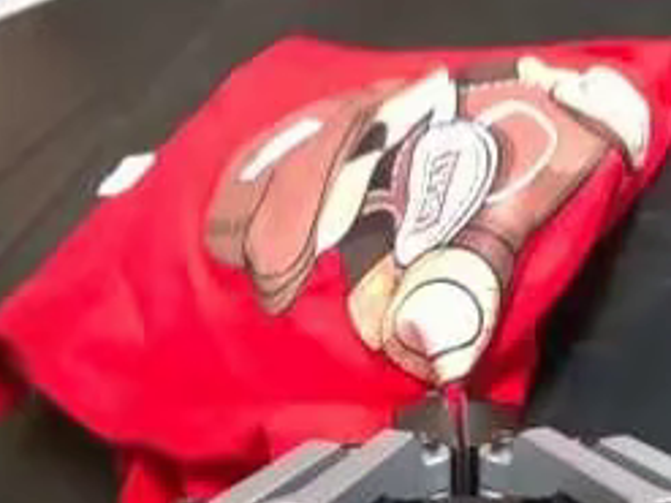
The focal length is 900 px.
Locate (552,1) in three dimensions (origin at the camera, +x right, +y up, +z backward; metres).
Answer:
(0.101, 0.116, -0.402)

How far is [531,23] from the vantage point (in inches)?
15.75

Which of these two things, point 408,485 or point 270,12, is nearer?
point 408,485

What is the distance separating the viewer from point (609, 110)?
254 millimetres

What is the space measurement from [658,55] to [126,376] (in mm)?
201

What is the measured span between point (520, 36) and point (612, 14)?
4.7 centimetres

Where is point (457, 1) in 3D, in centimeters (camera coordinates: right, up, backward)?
(6.4, 13.1, -45.8)

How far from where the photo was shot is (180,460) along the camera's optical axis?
0.27m

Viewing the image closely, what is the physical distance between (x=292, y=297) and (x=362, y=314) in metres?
0.02

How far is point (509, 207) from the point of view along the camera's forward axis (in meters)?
0.23

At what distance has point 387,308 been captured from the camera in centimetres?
25.1

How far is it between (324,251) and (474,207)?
0.155 feet

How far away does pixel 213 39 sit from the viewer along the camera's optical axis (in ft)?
2.10

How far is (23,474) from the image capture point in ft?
1.24

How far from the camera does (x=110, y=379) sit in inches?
11.66

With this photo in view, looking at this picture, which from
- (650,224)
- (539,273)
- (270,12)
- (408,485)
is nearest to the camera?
(408,485)

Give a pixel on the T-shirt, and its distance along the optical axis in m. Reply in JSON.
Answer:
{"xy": [327, 314], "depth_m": 0.248}

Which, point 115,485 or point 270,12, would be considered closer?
point 115,485
